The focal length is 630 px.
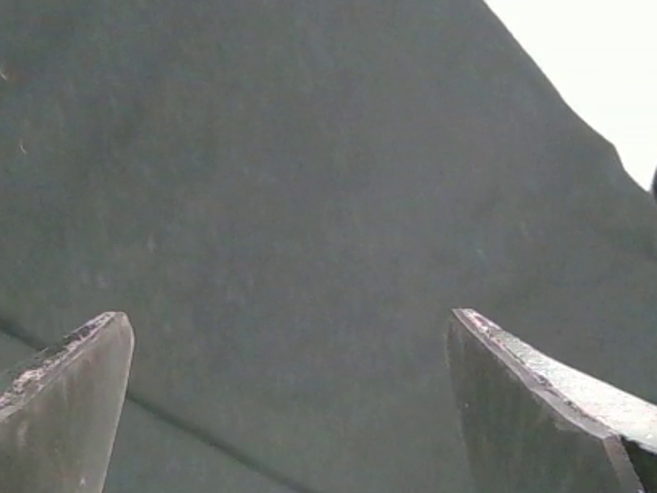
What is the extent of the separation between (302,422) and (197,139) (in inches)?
6.17

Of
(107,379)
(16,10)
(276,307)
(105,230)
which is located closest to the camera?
(107,379)

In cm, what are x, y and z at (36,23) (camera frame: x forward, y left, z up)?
(23.3, 11.1, 8.5)

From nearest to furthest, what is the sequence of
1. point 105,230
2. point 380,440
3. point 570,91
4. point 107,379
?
point 107,379 < point 105,230 < point 380,440 < point 570,91

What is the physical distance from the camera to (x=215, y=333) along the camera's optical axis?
0.295m

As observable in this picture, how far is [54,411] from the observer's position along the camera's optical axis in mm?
100

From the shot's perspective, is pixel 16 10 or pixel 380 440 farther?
pixel 380 440

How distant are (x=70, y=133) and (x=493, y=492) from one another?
0.676 feet

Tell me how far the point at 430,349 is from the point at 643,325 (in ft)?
0.730

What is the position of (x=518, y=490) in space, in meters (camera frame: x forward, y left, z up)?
(0.106, -0.032, -0.041)

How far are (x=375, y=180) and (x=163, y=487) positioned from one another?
18.5 centimetres

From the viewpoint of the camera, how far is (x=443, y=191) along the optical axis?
1.190ft

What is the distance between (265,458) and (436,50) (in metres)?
0.235

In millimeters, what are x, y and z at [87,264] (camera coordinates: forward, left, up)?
(257, 100, -7)

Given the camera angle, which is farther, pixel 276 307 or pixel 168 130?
pixel 276 307

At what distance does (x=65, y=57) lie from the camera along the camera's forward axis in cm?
24.1

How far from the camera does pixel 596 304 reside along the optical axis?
1.516ft

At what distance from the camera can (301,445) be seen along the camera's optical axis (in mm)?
333

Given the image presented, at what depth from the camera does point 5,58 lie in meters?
0.229

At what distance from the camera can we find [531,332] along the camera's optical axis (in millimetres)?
426

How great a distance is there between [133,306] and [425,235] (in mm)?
169

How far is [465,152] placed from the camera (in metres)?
0.369

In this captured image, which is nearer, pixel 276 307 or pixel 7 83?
pixel 7 83
